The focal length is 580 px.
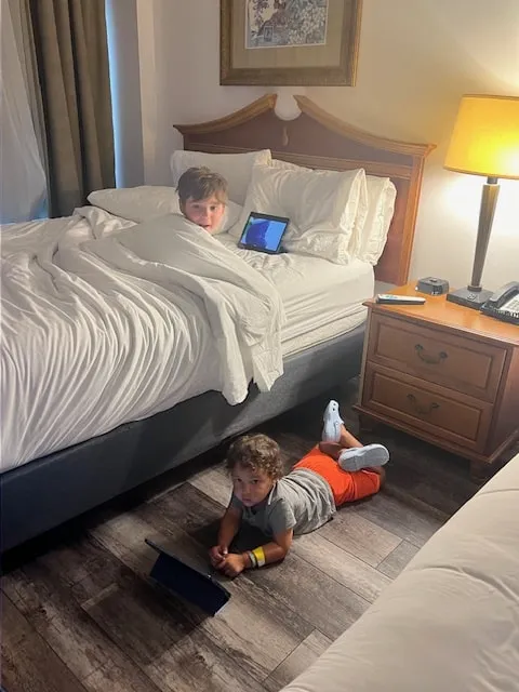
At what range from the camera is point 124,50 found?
3389 mm

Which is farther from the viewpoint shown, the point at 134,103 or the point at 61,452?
the point at 134,103

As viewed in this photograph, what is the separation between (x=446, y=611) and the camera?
31.7 inches

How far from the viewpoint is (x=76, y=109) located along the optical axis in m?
3.24

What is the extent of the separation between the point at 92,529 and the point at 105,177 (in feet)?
7.73

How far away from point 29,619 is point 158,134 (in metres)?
2.84

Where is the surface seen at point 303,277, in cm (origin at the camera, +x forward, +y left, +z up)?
(222, -17, 26)

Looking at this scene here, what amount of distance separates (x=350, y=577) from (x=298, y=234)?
1.45 metres

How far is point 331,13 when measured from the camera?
8.47 feet

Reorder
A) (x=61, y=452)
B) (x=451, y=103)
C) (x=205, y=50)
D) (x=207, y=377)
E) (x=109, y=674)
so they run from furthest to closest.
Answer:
(x=205, y=50)
(x=451, y=103)
(x=207, y=377)
(x=61, y=452)
(x=109, y=674)

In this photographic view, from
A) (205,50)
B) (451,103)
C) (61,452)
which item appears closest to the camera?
(61,452)

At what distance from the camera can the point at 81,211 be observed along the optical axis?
2.81 metres

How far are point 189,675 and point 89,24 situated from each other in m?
3.23

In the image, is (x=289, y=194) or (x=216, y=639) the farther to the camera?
(x=289, y=194)

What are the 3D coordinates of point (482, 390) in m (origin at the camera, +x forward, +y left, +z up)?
(1.97, -0.76, -0.15)

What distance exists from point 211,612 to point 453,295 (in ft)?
4.67

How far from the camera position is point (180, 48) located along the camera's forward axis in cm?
328

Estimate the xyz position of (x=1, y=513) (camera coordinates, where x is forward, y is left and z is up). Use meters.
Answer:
(1.48, 0.66, -0.43)

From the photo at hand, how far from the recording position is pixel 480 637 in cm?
76

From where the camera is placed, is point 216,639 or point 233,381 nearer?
point 216,639

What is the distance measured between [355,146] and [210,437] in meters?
1.50

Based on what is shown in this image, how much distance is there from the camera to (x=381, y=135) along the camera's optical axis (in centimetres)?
259

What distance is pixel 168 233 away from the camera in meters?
2.04
